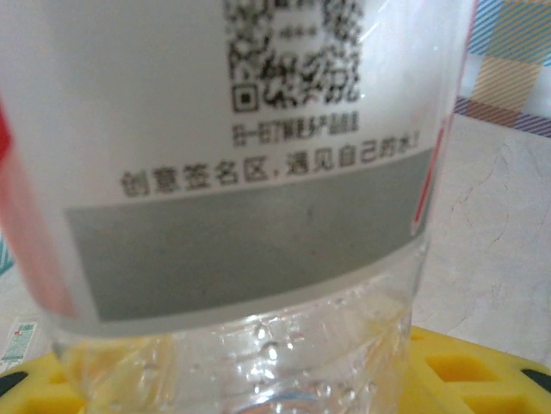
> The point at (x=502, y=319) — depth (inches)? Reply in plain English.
The point at (x=502, y=319) sits 15.0 in from the camera.
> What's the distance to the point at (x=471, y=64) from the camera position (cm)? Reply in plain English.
The distance from the camera to the point at (x=471, y=64) is 60.6 cm.
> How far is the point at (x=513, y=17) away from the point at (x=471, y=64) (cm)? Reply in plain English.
Taking depth into account, the point at (x=513, y=17) and the point at (x=471, y=64) are 9.1 cm apart.
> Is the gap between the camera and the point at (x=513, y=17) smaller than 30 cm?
nope
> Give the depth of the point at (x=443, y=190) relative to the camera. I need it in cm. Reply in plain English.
The point at (x=443, y=190) appears at a camera distance of 50.7 cm.
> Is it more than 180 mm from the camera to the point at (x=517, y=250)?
yep
